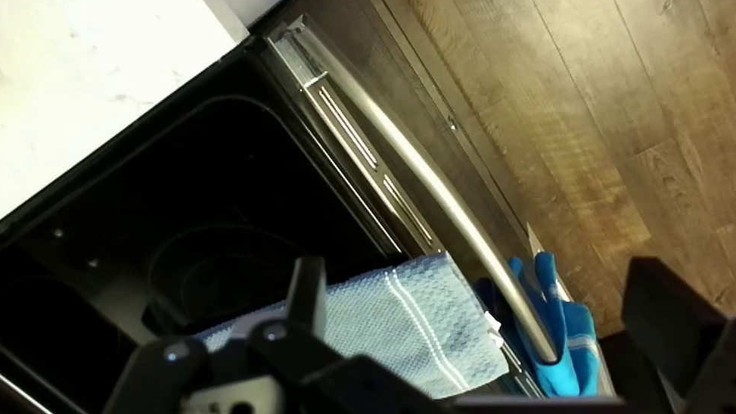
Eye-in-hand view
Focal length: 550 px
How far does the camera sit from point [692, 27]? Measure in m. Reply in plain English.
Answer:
Looking through the camera, point [692, 27] is about 1.274 metres away.
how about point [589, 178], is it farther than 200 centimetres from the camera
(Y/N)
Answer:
N
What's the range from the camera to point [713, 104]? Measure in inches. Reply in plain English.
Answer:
The estimated depth of point [713, 104] from the camera is 53.4 inches.
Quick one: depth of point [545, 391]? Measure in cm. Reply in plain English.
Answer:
Measured from the camera, point [545, 391] is 74.7 centimetres away.
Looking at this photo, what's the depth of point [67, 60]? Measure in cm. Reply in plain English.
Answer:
The distance from the camera to point [67, 60] is 52.2 centimetres.
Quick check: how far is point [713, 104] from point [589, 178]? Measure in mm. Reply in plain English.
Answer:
Measured point to point, point [713, 104] and point [589, 178] are 331 millimetres apart.
